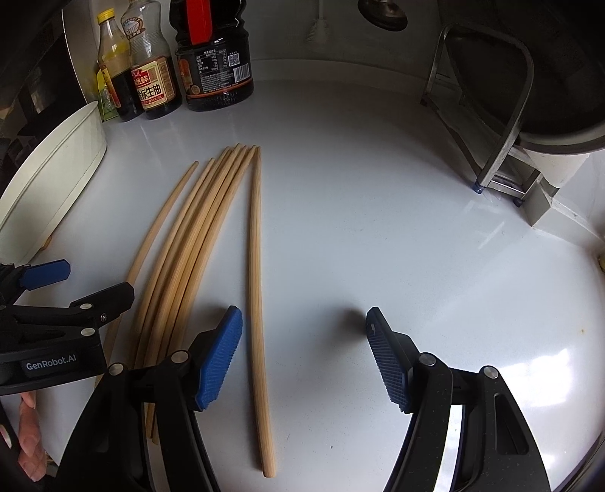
**Question:** For this image, determine the depth of the spot at pixel (x=341, y=192). [millimeters] A rough figure will do.
**Answer:** 170 millimetres

**Question:** What's the depth of the spot at pixel (x=402, y=360) in this frame (millimeters)? A rough figure will do.
**Answer:** 75 millimetres

**Question:** I want the one farther from the camera, the spot at pixel (x=491, y=198) or the spot at pixel (x=188, y=119).
**Answer:** the spot at pixel (x=188, y=119)

**Question:** What's the distance from my viewpoint to the spot at pixel (x=208, y=86) (millimeters)? A rough figure will do.
**Answer:** 219 millimetres

**Question:** How far off is the spot at pixel (x=402, y=360) from the spot at pixel (x=491, y=198) (millimeters)? A rough figure will do.
**Answer:** 215 millimetres

**Question:** If you measured straight from the spot at pixel (x=208, y=386) to the spot at pixel (x=188, y=119) with a ruler, what would you get (millimeters)? A rough figure will do.
**Answer:** 316 millimetres

